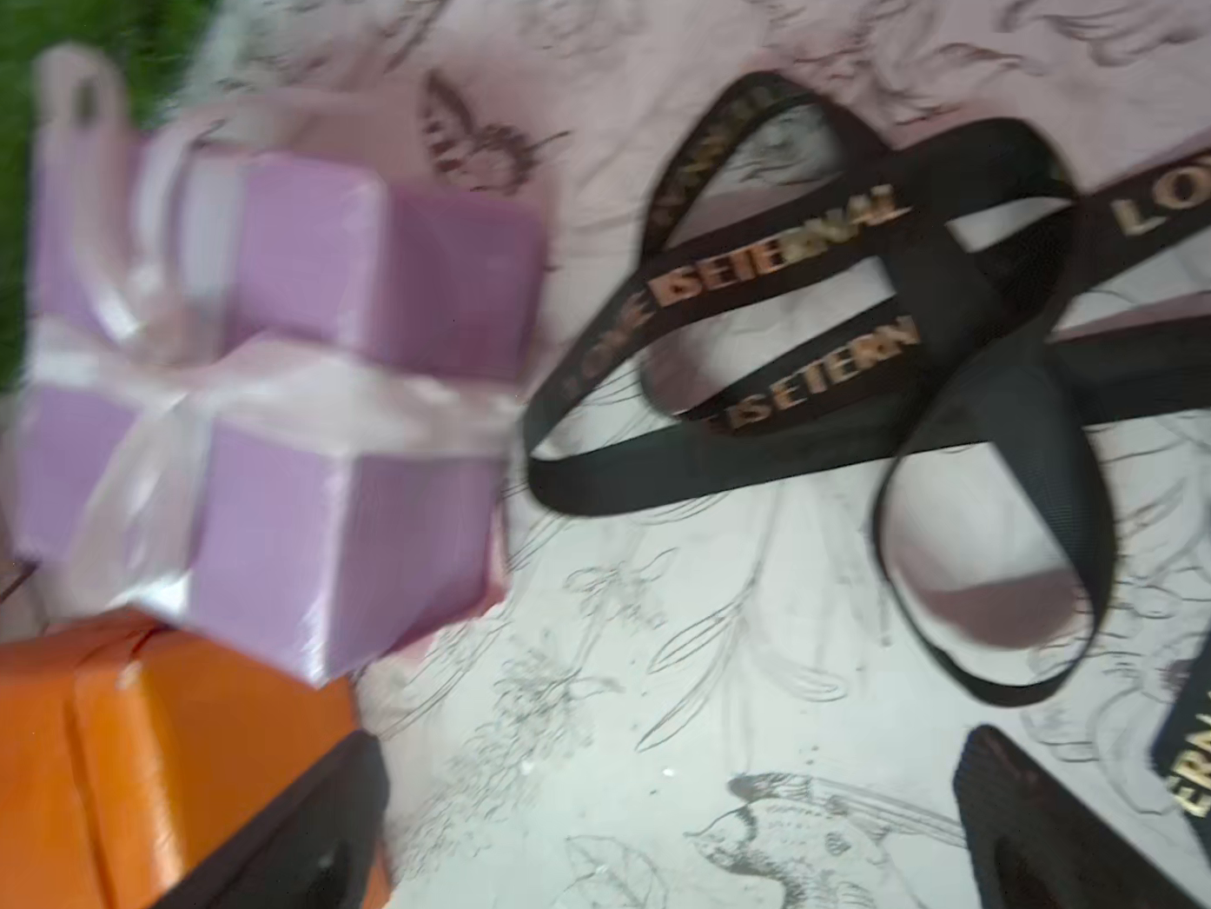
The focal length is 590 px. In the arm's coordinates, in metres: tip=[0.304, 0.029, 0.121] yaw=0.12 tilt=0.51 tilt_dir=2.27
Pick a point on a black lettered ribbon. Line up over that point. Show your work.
Black lettered ribbon: pixel (976, 344)
Going straight down, the gripper lands at: (766, 575)
Error right in the image: about 0.063 m
Error up in the image: about 0.074 m
Image right, in the arm's axes = (cos(yaw), sin(yaw)) = (cos(0.12), sin(0.12)) = (0.993, 0.120)
Image up, in the arm's axes = (-sin(yaw), cos(yaw)) = (-0.120, 0.993)
Move = error right * image right + error up * image up = 0.063 * (0.993, 0.120) + 0.074 * (-0.120, 0.993) = (0.054, 0.081) m
Target = tip + move = (0.304, 0.029) + (0.054, 0.081) = (0.358, 0.110) m
Length of the move = sqrt(0.054^2 + 0.081^2) = 0.097 m
Lined up before the move (within 0.02 m)? 0.097 >= 0.02, so no
